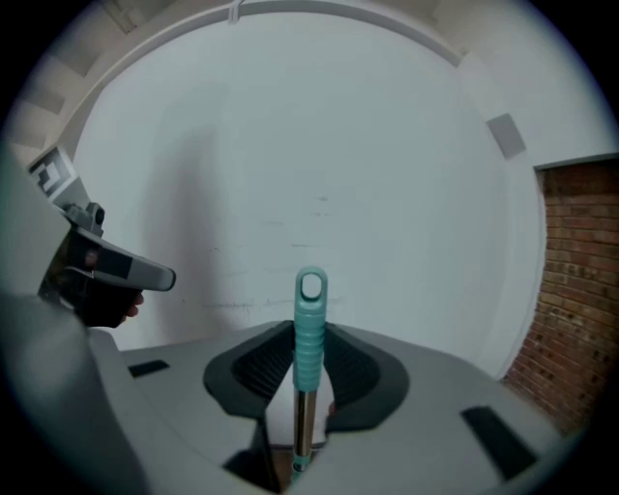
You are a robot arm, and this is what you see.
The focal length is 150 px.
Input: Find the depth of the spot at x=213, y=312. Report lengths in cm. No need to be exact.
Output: 27cm
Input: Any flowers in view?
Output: no
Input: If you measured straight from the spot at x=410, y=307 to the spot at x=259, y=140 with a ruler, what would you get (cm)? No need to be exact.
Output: 51cm
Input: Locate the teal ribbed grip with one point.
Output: x=310, y=314
